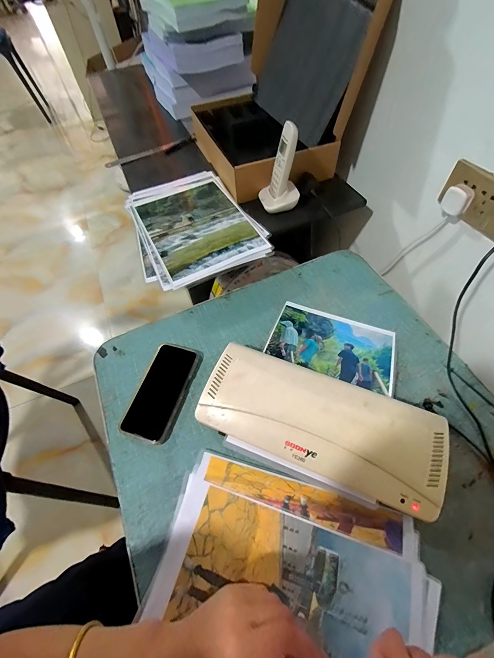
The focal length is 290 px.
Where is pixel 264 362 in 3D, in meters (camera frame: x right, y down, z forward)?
(0.027, 0.053, 0.450)

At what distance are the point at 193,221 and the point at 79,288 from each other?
0.936 meters

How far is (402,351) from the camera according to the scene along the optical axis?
51.4cm

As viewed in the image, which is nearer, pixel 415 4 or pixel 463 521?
pixel 463 521

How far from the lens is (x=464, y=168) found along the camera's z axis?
49.1 centimetres

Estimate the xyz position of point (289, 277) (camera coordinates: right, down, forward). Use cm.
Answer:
(9.0, -11.1, 61.3)

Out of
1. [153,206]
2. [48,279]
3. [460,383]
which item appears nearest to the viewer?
[460,383]

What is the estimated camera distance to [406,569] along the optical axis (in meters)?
0.354

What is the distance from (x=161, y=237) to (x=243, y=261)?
0.642 ft

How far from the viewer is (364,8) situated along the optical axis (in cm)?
53.8

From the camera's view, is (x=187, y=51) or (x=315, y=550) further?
(x=187, y=51)

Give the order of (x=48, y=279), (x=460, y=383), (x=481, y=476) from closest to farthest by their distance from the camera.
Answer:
(x=481, y=476) → (x=460, y=383) → (x=48, y=279)

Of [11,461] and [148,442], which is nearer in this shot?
[148,442]

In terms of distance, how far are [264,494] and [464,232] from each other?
578 millimetres

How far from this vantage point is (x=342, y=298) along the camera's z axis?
1.899 ft

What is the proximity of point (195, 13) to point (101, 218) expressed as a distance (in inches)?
43.35

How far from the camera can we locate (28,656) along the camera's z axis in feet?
0.834

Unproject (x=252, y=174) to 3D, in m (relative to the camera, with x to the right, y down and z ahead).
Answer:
(0.013, -0.339, 0.628)

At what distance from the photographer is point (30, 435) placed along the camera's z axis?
0.964 metres

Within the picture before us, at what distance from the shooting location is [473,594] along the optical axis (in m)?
0.346

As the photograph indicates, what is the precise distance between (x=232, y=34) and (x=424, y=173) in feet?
2.368

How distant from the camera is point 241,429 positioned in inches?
16.30

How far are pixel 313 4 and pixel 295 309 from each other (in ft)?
2.155
